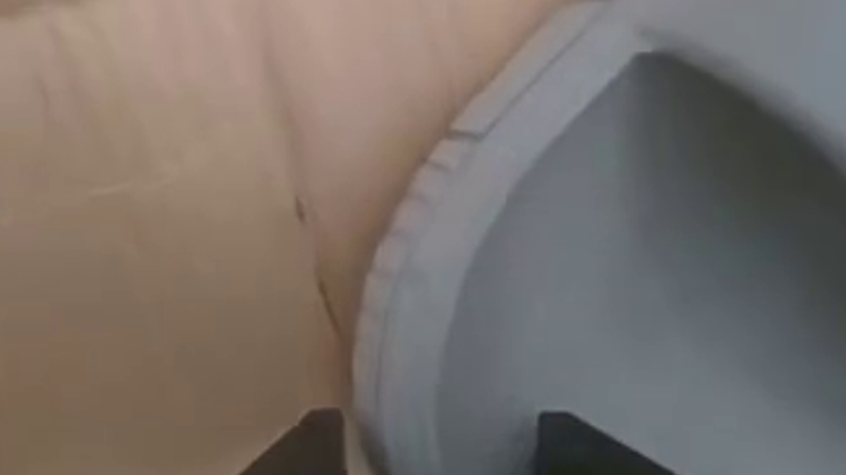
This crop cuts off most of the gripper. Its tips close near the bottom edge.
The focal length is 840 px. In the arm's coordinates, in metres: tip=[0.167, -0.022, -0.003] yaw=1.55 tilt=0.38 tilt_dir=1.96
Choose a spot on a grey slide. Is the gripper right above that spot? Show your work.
Grey slide: at (844, 16)
Spot straight below the gripper: (462, 450)
Gap right in the picture ≈ 0.030 m
Gap up in the picture ≈ 0.053 m
Picture right, in the arm's axes = (cos(yaw), sin(yaw)) = (cos(1.55), sin(1.55)) = (0.021, 1.000)
Picture up, in the arm's axes = (-sin(yaw), cos(yaw)) = (-1.000, 0.021)
Move = gap right · picture right + gap up · picture up = 0.030 · (0.021, 1.000) + 0.053 · (-1.000, 0.021) = (-0.052, 0.031) m
New position = tip + move = (0.167, -0.022) + (-0.052, 0.031) = (0.115, 0.009) m
Length of the move = √((-0.052)² + 0.031²) = 0.061 m
Lined up (within 0.02 m)? 0.061 ≥ 0.02, so no
